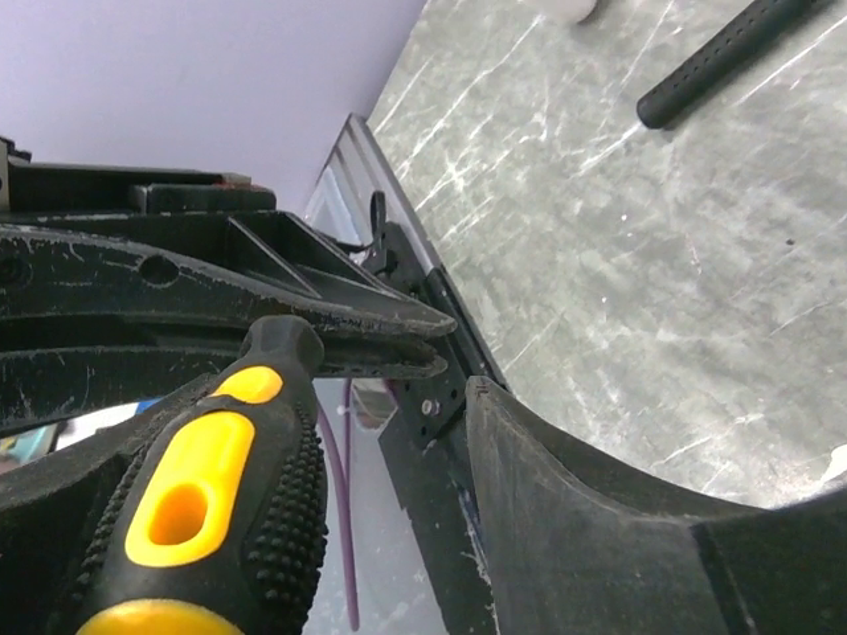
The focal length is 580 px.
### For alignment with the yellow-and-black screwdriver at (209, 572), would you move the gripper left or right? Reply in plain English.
With respect to the fingers, the yellow-and-black screwdriver at (209, 572) is located on the left.

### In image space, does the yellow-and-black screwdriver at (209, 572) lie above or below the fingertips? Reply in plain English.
In the image, the yellow-and-black screwdriver at (209, 572) is below the fingertips.

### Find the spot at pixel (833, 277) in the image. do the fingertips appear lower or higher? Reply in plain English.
In the image, the fingertips appear lower than the spot at pixel (833, 277).

